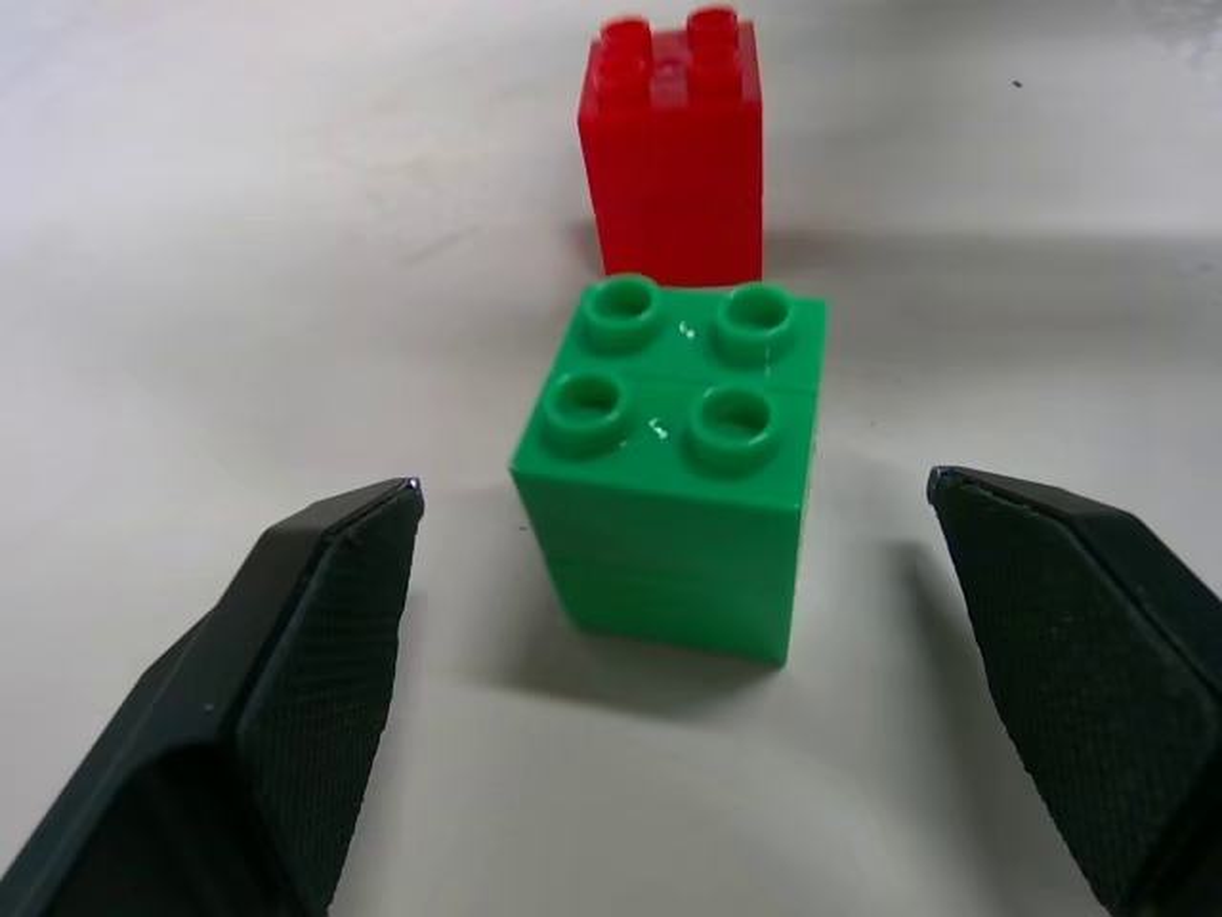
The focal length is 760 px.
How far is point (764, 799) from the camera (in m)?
0.094
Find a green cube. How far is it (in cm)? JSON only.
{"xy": [659, 469], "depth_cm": 8.5}
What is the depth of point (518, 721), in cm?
10.4
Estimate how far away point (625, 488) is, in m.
0.084
